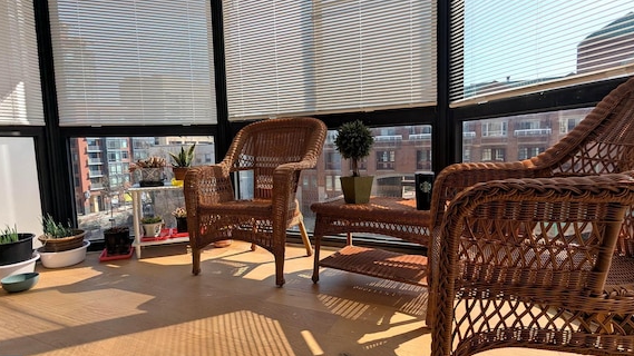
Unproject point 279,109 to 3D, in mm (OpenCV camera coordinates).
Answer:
(-301, -543, 2812)

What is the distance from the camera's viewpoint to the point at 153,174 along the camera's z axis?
2594mm

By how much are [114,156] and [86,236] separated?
692mm

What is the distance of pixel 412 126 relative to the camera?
2.39 meters

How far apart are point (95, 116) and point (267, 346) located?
2355 mm

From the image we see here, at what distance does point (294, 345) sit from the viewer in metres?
1.39

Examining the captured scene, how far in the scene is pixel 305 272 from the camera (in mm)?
2232

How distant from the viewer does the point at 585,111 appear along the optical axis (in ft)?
5.37

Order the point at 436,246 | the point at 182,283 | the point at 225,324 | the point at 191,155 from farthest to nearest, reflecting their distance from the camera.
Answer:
the point at 191,155, the point at 182,283, the point at 225,324, the point at 436,246

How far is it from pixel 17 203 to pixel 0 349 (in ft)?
5.13

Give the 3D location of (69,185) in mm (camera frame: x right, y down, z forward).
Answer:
(-1957, 57, 2797)

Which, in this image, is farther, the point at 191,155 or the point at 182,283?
the point at 191,155

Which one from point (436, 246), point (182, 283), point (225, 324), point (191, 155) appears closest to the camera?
point (436, 246)

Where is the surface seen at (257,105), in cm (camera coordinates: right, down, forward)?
(-48, -59, 288)

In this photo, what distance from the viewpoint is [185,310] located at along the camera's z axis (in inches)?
67.5

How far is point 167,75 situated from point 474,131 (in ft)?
7.70

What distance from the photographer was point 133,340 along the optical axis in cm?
145

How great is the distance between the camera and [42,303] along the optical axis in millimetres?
1840

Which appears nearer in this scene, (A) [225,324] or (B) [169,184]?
(A) [225,324]

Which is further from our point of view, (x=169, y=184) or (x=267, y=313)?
(x=169, y=184)

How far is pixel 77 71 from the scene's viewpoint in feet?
8.91

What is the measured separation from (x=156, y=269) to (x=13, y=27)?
199 cm

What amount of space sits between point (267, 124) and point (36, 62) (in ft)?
5.84
